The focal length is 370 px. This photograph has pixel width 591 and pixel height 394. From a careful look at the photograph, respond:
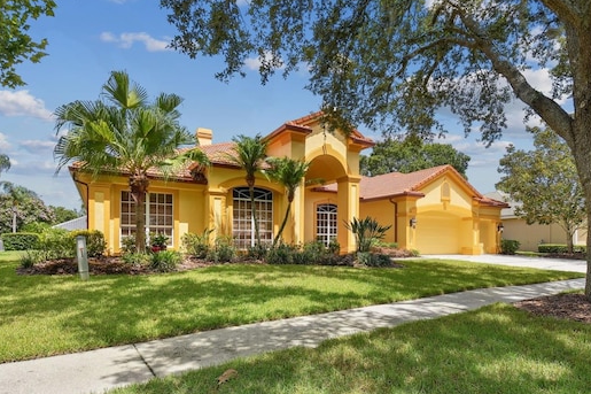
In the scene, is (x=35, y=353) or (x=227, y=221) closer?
(x=35, y=353)

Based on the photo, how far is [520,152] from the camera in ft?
79.2

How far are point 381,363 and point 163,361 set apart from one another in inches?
98.2

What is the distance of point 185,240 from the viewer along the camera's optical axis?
15.5 metres

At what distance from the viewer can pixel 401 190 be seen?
22929 millimetres

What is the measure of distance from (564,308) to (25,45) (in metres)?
10.7

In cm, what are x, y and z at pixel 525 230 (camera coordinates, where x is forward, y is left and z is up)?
(3243, -1984, -290)

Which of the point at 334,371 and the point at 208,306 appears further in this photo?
the point at 208,306

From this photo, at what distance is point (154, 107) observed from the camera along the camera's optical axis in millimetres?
12493

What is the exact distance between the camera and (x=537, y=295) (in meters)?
8.65

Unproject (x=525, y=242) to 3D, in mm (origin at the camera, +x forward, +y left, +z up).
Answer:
(32342, -19799, -3982)

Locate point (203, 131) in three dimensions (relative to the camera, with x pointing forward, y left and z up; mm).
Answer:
(21426, 5244, 3720)

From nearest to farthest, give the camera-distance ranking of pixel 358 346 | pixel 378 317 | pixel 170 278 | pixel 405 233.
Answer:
pixel 358 346 < pixel 378 317 < pixel 170 278 < pixel 405 233

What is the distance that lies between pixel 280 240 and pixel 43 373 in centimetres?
1319

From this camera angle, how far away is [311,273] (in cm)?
1133

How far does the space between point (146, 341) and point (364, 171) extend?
46.8 meters

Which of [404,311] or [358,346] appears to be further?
[404,311]

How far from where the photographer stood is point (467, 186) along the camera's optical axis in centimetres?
2441

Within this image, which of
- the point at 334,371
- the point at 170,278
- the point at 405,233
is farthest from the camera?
the point at 405,233

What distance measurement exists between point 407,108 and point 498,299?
19.9 feet

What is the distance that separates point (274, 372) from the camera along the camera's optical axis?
12.6 ft

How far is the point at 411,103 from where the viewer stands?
11.5m

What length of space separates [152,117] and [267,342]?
29.3ft
